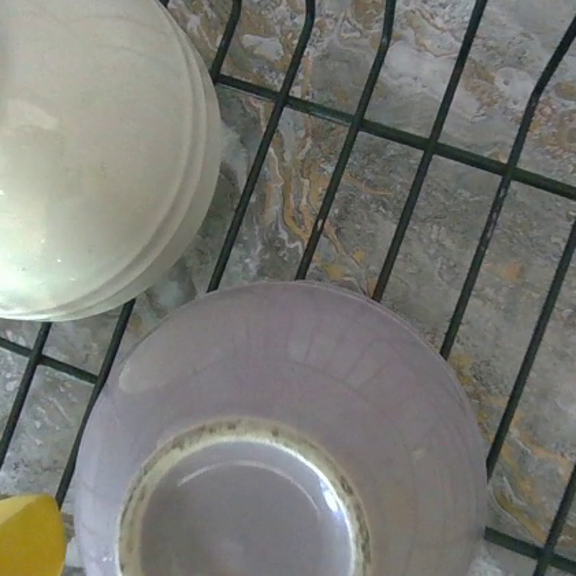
Would the lilac bowl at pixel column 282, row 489 remain out ahead of the end effector after it moves 2 centimetres forward? Answer yes or no.
No.

